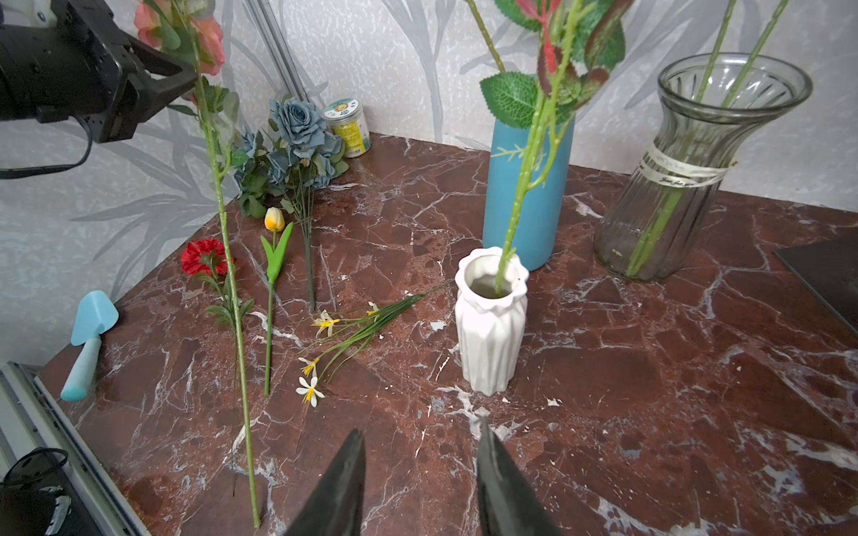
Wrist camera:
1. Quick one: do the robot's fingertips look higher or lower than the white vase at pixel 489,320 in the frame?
In the frame, the robot's fingertips appear lower than the white vase at pixel 489,320.
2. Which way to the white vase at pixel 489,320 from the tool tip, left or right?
Relative to the end effector, the white vase at pixel 489,320 falls on the right.
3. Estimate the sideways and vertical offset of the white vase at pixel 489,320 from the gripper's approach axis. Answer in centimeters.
Aligning the claw with the white vase at pixel 489,320 in the tool frame takes 5.1 centimeters right and 4.4 centimeters down.
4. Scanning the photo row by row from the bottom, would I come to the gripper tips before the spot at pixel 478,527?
No.
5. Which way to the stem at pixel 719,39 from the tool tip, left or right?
Relative to the end effector, the stem at pixel 719,39 falls on the right.
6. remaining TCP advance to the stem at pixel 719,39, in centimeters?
The approach depth from the fingertips to the stem at pixel 719,39 is about 26.1 centimeters.
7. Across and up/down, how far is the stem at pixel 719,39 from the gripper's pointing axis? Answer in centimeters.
The alignment correction needed for the stem at pixel 719,39 in the tool frame is 26.2 centimeters right and 13.9 centimeters up.
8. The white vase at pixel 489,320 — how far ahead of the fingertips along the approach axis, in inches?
The forward offset of the white vase at pixel 489,320 from the gripper's fingertips along the approach axis is 4.8 inches.
